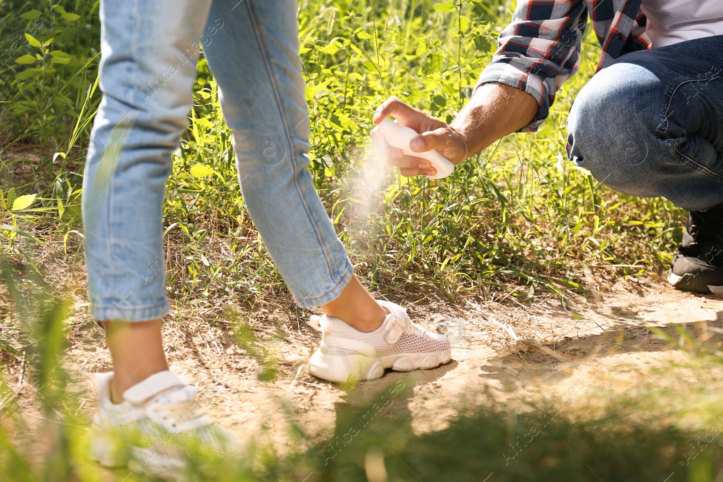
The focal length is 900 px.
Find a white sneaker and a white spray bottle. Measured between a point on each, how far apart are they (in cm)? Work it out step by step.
White sneaker: at (375, 348), depth ≈ 131.4 cm
White spray bottle: at (403, 144), depth ≈ 130.9 cm
Gap across the image ≈ 30.1 cm
Depth gap = 131.4 - 130.9 = 0.5 cm
Distance = √(gap across the image² + depth gap²) = √(30.1² + 0.5²) = 30.1 cm
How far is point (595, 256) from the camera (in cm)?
176.0
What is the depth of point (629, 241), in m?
1.815
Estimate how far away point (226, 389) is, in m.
1.308
